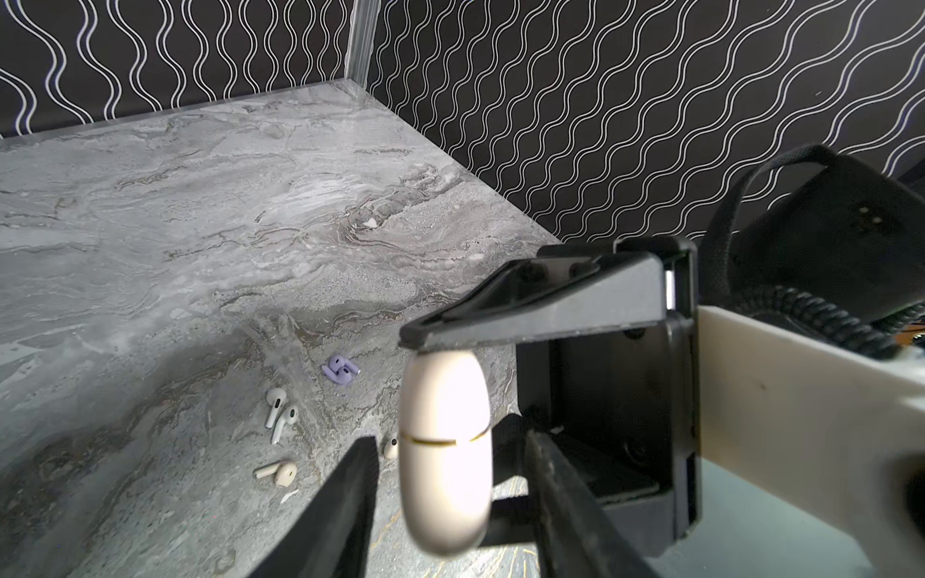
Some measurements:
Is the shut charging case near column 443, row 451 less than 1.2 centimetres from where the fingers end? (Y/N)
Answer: N
